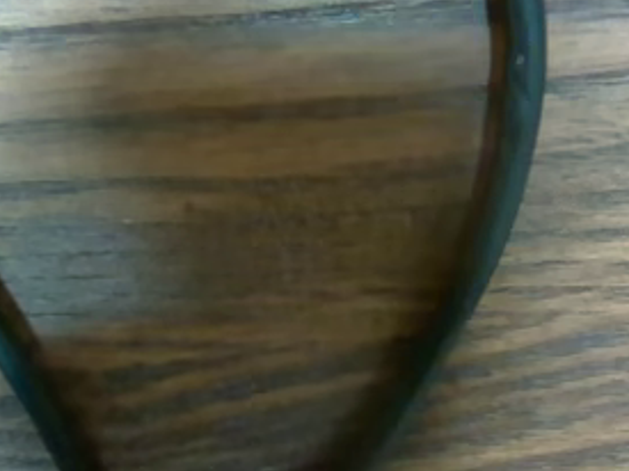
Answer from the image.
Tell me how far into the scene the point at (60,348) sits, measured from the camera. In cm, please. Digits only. 8.7
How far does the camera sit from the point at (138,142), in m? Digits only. 0.083
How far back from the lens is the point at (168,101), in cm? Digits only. 8.2
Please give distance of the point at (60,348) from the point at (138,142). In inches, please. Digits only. 1.0
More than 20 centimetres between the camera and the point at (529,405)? no
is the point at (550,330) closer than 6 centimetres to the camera no
